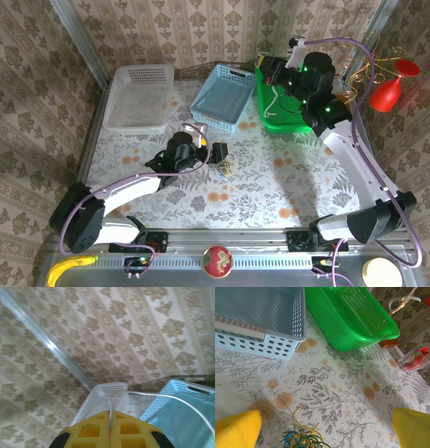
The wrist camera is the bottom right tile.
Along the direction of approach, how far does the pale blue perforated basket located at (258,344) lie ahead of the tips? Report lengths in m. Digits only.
0.151
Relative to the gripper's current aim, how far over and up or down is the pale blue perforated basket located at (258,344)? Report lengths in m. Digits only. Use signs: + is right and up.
[-0.115, 0.010]
